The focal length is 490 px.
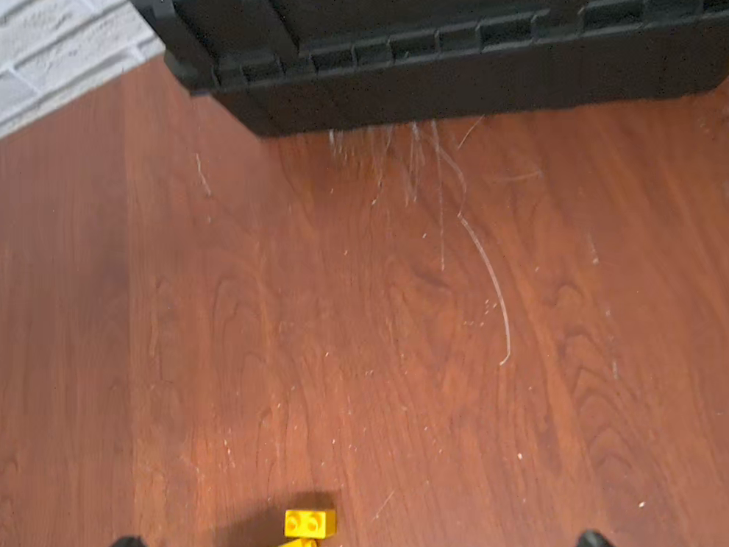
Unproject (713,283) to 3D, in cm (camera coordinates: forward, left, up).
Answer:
(31.8, -22.4, -0.6)

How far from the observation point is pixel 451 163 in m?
0.404

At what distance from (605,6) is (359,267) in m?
0.233

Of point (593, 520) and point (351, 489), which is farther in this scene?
point (351, 489)

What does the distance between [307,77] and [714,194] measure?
0.290 metres

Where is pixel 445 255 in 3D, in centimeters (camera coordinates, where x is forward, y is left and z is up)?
(38.6, -6.3, 1.2)

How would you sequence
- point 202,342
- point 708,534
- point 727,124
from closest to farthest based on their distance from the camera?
1. point 708,534
2. point 727,124
3. point 202,342

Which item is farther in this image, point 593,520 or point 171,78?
point 171,78

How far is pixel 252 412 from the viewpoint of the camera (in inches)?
16.02

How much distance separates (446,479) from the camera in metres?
0.340

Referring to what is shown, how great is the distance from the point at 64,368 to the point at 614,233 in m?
0.515

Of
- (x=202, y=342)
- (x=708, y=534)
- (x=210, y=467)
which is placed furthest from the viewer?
(x=202, y=342)

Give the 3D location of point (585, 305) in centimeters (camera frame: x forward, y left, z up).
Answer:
(34.0, -15.2, -2.1)

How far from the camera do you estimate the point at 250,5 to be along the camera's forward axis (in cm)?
30.5

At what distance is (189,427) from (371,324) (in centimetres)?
18.2

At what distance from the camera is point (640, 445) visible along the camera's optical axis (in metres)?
0.307

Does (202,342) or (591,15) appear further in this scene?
(202,342)

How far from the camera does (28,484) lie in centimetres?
47.2

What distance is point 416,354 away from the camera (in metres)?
0.372

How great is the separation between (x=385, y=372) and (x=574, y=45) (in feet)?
0.793

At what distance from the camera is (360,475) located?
1.186 feet

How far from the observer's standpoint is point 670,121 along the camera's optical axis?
355 mm

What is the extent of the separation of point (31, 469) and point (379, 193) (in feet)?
1.366
